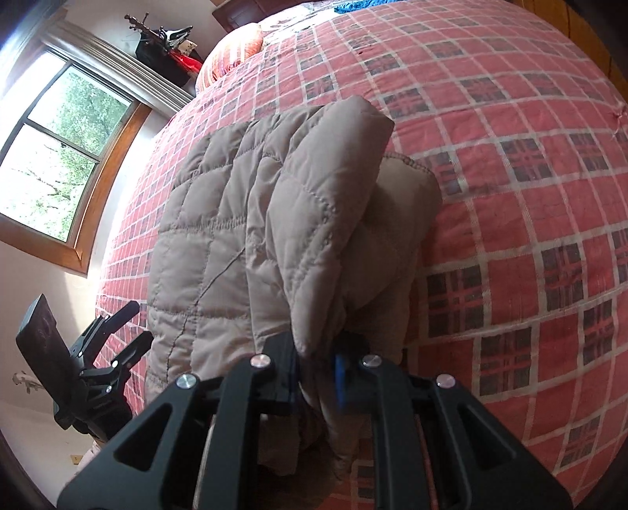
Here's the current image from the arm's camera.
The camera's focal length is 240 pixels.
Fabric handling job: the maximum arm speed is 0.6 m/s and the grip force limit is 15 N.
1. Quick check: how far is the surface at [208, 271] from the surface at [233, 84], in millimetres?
In the real scene, the surface at [208, 271] and the surface at [233, 84] are separated by 531 millimetres, point to point.
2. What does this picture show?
The picture shows a black two-jawed gripper at a quilted, greyish-beige fabric item on a bed with a red checked cover.
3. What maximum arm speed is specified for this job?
0.6 m/s
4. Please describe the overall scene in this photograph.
A black gripper is positioned over a bed with a red plaid cover, on which a greyish-beige quilted item lies bunched up. A wood-framed window with green foliage outside is visible on the left, and a second black gripper-like device appears near the left edge. Several other items can be seen towards the top of the view.
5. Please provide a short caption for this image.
Gripper handling quilted fabric on a bed
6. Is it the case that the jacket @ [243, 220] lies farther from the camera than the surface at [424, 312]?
no
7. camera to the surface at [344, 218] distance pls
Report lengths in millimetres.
From where the picture was taken, the surface at [344, 218] is about 83 millimetres away.
